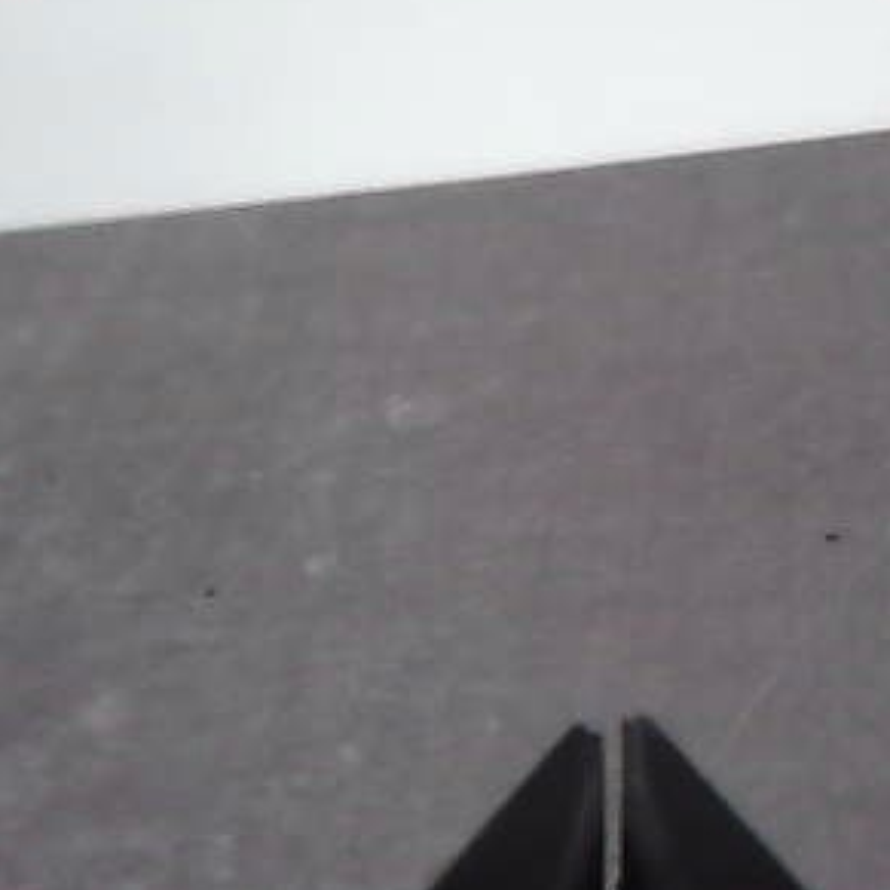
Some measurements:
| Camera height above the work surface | 34.1cm |
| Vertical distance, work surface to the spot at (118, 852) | 0.0cm |
